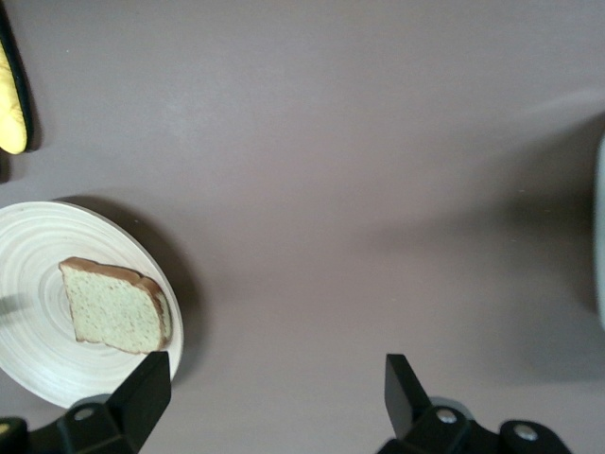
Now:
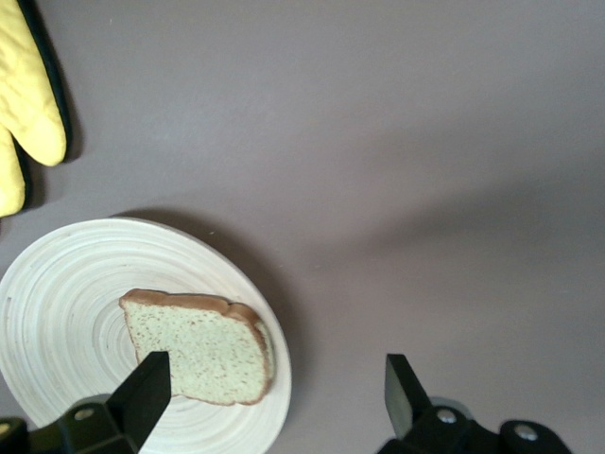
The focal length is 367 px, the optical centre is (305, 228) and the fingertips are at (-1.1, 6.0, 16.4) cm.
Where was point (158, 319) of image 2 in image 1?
[86, 282]
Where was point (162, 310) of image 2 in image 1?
[89, 275]
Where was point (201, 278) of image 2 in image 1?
[122, 255]
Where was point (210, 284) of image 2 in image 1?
[128, 260]
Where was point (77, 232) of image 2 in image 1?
[29, 208]
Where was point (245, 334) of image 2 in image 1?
[147, 300]
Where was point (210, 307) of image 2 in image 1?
[123, 278]
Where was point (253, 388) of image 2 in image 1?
[153, 342]
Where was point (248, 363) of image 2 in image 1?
[149, 323]
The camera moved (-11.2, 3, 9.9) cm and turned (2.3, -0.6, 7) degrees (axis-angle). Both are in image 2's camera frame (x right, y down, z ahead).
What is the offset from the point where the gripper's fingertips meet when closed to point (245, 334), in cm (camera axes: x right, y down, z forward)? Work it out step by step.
Match in image 1: (147, 300)
Lens distortion: small
With the camera's turn undone = (147, 300) rotated by (-2.3, 0.6, -7) degrees = (161, 334)
Parallax in x = 161 - 245 = -84 px
Pixels from centre = 161 - 305 = -144 px
Depth = (focal length * move right - pixels from centre * move ahead) / parallax = (367 * (-11.2) - (-144) * 9.9) / (-84) = (-4110.4 - (-1425.6)) / (-84) = -2684.8 / (-84) = 32.0 cm
Right of the camera = (x - centre x) * depth / focal length = (245 - 305) * 32.0 / 367 = -5.2 cm
Down from the camera = (y - centre y) * depth / focal length = (334 - 228) * 32.0 / 367 = 9.2 cm
From the fingertips = (right, down, depth) - fingertips = (-5.2, 9.2, 32.0) - (-1.1, 6.0, 16.4) = (-4.1, 3.2, 15.6) cm
Between the fingers? no
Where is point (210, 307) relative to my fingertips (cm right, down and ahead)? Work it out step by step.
Match in image 1: (123, 278)
Lens distortion: small
With the camera's turn undone = (123, 278) rotated by (-2.3, 0.6, -7) degrees = (135, 314)
Parallax in x = 135 - 210 = -75 px
Pixels from centre = 135 - 305 = -170 px
Depth = (focal length * move right - pixels from centre * move ahead) / parallax = (367 * (-11.2) - (-170) * 9.9) / (-75) = (-4110.4 - (-1683)) / (-75) = -2427.4 / (-75) = 32.4 cm
Right of the camera = (x - centre x) * depth / focal length = (210 - 305) * 32.4 / 367 = -8.4 cm
Down from the camera = (y - centre y) * depth / focal length = (307 - 228) * 32.4 / 367 = 7.0 cm
From the fingertips = (right, down, depth) - fingertips = (-8.4, 7.0, 32.4) - (-1.1, 6.0, 16.4) = (-7.3, 1.0, 16.0) cm
Between the fingers? no
